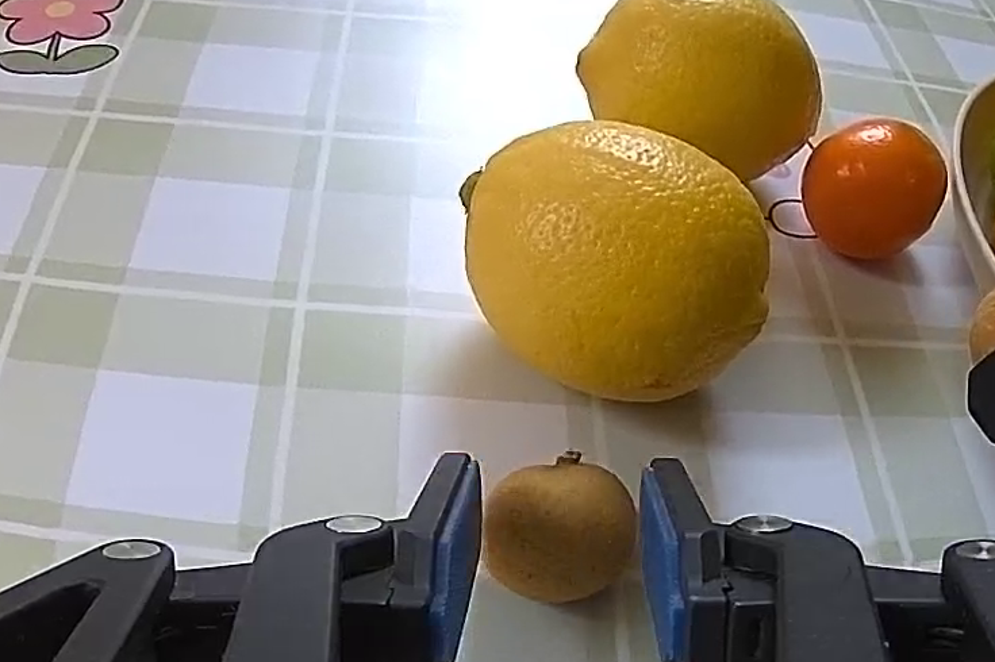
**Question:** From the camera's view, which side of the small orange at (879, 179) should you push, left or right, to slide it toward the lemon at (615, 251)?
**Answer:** right

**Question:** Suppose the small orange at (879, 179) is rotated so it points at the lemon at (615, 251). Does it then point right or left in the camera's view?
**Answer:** left

